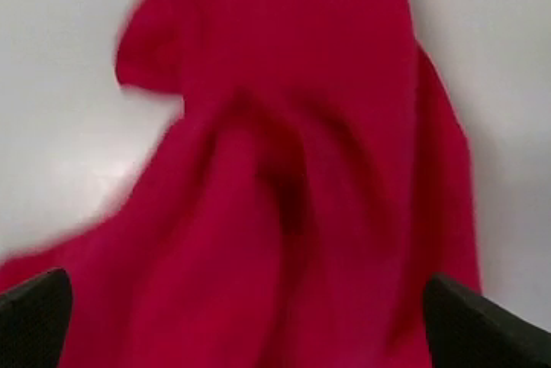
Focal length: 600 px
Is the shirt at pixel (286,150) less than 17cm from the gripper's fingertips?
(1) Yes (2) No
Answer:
(1)
